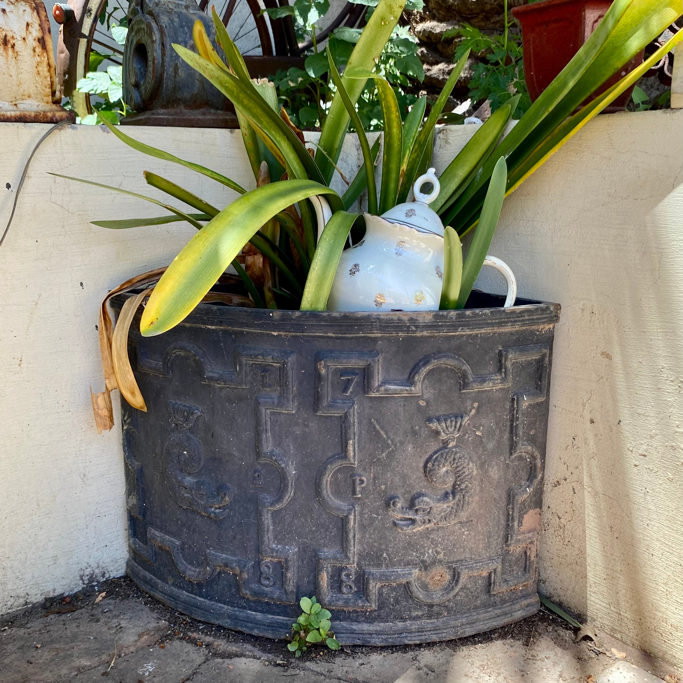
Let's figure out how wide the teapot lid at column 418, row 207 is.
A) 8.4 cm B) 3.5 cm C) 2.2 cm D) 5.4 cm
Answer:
A
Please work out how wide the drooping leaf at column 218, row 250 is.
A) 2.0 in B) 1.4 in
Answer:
A
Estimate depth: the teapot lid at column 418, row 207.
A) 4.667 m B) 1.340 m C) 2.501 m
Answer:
B
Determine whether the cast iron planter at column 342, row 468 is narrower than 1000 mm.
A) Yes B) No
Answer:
A
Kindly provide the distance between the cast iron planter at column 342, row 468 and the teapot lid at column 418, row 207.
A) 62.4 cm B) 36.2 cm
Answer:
B
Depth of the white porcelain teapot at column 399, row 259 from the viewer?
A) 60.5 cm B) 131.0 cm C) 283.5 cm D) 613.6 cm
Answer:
B
